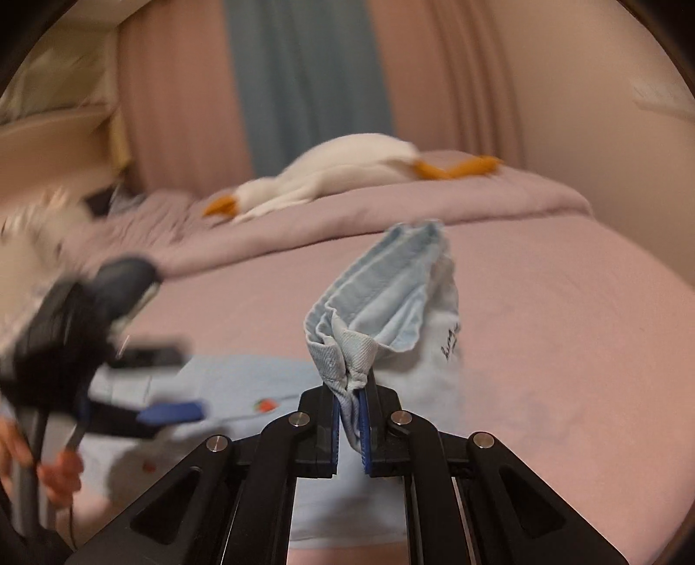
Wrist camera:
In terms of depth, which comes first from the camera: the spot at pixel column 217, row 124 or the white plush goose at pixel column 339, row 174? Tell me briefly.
The nearer one is the white plush goose at pixel column 339, row 174.
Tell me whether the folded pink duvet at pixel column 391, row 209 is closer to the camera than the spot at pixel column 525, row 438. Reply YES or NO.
NO.
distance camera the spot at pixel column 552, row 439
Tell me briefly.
The depth is 15.4 cm.
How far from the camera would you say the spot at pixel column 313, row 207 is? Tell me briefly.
The spot at pixel column 313, row 207 sits about 65.4 cm away.
